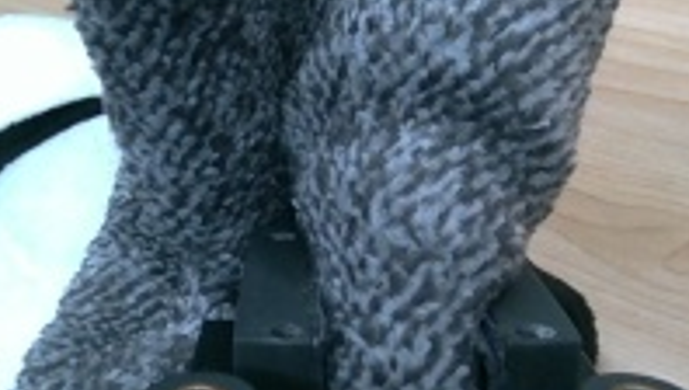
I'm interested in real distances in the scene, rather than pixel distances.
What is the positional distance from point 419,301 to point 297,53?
0.035m

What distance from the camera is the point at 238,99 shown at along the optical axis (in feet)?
0.302

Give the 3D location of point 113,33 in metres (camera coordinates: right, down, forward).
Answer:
(-0.027, -0.019, 0.087)

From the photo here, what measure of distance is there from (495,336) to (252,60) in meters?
0.043

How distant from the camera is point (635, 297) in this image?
216mm

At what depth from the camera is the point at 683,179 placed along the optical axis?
23.5cm

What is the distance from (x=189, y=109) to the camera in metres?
0.091

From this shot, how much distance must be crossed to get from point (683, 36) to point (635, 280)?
3.93 inches

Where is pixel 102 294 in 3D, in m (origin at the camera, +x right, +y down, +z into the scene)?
(-0.031, 0.013, 0.096)

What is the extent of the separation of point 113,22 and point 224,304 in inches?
1.47

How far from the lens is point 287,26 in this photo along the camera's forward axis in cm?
9.4

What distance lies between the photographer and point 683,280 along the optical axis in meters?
0.215

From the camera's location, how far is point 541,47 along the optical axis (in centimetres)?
8.3

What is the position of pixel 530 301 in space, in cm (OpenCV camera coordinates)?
(2.0, 1.2, 8.3)

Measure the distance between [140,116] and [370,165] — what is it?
0.029 meters

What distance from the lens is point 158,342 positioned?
0.303 ft

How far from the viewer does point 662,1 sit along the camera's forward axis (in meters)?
0.283
